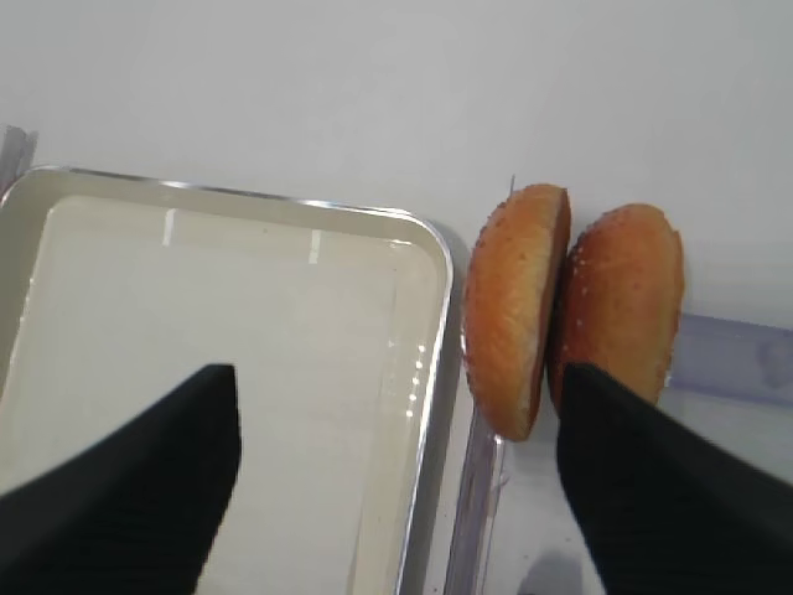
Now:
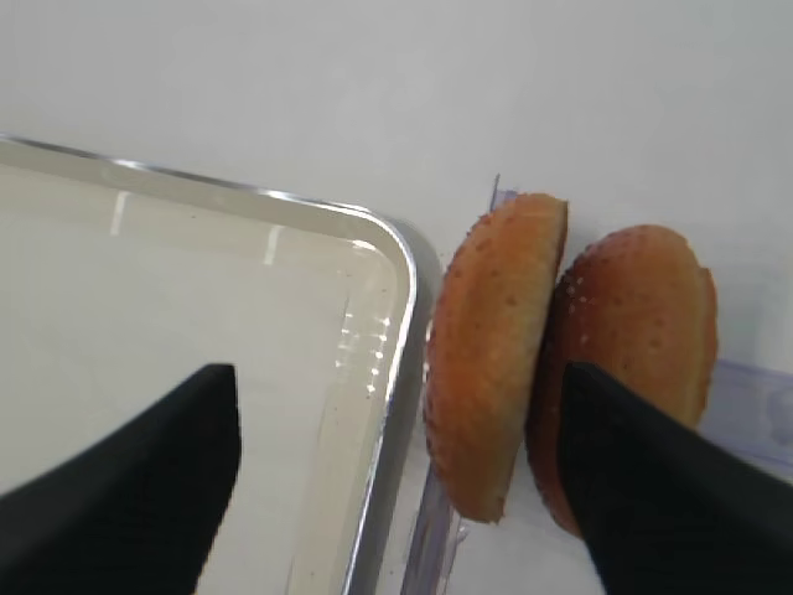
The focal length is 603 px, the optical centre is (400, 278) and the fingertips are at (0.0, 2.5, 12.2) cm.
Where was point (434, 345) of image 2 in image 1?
[467, 299]
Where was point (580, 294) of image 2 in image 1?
[581, 259]
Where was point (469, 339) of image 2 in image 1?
[492, 288]
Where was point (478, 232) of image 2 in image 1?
[496, 214]
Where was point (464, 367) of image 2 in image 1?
[490, 307]
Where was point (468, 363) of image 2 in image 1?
[493, 304]
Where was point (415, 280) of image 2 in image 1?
[451, 268]
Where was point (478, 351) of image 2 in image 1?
[500, 295]
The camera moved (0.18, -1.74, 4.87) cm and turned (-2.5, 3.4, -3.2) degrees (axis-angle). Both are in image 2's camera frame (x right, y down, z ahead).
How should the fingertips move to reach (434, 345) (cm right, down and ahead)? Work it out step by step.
Match in image 1: (467, 299)
Lens distortion: small
Without the rotation = (467, 299) rotated by (2.5, -3.4, 3.2) degrees = (430, 275)
Disparity in y = 275 − 345 = -70 px
Pixels from centre = 275 − 278 = -3 px
Depth = (focal length × move down − pixels from centre × move ahead) ÷ disparity = (603 × (-1.74) − (-3) × 4.87) ÷ (-70) = (-1049.22 − (-14.61)) ÷ (-70) = -1034.61 ÷ (-70) = 14.8 cm
Right of the camera = (x − centre x) × depth ÷ focal length = (434 − 400) × 14.8 ÷ 603 = 0.8 cm
Down from the camera = (y − centre y) × depth ÷ focal length = (345 − 278) × 14.8 ÷ 603 = 1.6 cm
Offset = (right, down, depth) − fingertips = (0.8, 1.6, 14.8) − (0.0, 2.5, 12.2) = (0.8, -0.9, 2.6) cm
Would the fingertips close on that exact spot? no
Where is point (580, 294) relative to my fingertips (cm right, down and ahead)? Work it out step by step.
Match in image 1: (581, 259)
Lens distortion: small
Without the rotation = (581, 259) rotated by (2.5, -3.4, 3.2) degrees = (544, 242)
Disparity in y = 242 − 294 = -52 px
Pixels from centre = 242 − 278 = -36 px
Depth = (focal length × move down − pixels from centre × move ahead) ÷ disparity = (603 × (-1.74) − (-36) × 4.87) ÷ (-52) = (-1049.22 − (-175.32)) ÷ (-52) = -873.9 ÷ (-52) = 16.8 cm
Right of the camera = (x − centre x) × depth ÷ focal length = (580 − 400) × 16.8 ÷ 603 = 5.0 cm
Down from the camera = (y − centre y) × depth ÷ focal length = (294 − 278) × 16.8 ÷ 603 = 0.4 cm
Offset = (right, down, depth) − fingertips = (5.0, 0.4, 16.8) − (0.0, 2.5, 12.2) = (5.0, -2.1, 4.6) cm
Would the fingertips close on that exact spot? no
